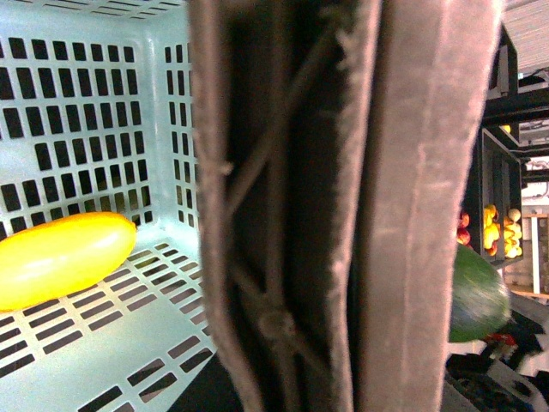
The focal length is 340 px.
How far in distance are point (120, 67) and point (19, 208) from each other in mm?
142

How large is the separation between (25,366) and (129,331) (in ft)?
0.215

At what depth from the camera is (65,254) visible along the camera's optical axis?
0.802ft

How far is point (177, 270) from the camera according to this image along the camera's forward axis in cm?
31.9

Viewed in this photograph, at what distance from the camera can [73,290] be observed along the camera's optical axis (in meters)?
0.260

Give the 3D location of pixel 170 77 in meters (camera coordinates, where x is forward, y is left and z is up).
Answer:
(0.299, 0.091, 0.117)

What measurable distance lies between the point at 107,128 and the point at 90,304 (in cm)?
15.0

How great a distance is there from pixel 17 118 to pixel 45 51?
5.4 centimetres

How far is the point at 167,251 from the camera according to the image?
0.343 m

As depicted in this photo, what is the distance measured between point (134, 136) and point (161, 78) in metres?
0.059

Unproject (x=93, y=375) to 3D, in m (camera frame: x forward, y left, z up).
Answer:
(0.222, 0.118, -0.108)

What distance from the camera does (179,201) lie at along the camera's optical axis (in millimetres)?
343

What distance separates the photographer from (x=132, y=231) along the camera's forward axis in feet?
0.931

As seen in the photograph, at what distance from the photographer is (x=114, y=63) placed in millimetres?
289

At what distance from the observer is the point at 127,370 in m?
0.227

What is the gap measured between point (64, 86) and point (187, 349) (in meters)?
0.224

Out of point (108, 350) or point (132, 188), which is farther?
point (132, 188)

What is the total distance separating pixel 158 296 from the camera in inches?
11.36

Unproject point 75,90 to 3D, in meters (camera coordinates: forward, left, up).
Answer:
(0.274, 0.160, 0.097)

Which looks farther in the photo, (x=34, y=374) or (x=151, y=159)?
(x=151, y=159)

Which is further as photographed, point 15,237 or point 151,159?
point 151,159
